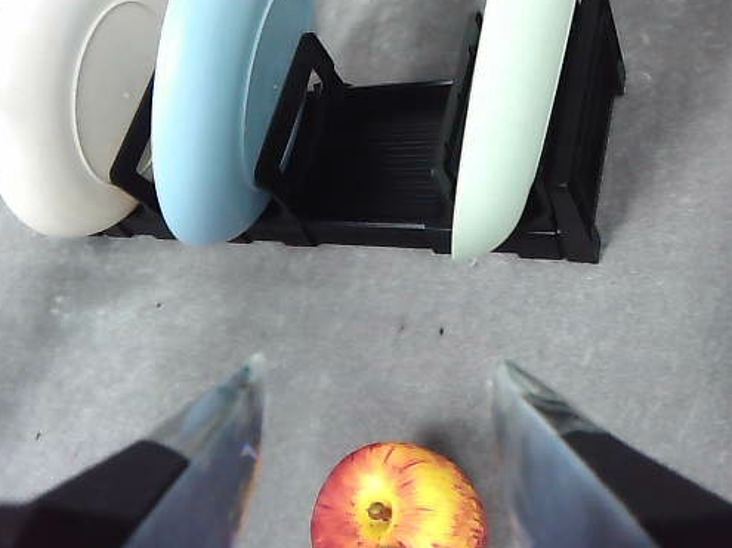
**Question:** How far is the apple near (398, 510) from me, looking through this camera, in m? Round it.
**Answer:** Around 0.28 m.

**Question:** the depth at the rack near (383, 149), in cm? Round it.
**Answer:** Around 44 cm.

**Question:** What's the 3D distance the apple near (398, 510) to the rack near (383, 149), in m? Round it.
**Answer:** Around 0.24 m.

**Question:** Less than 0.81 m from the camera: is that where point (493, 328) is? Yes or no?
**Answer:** Yes.

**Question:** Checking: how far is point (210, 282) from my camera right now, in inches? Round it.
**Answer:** Around 18 in.

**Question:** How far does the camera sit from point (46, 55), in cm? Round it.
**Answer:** Around 36 cm.

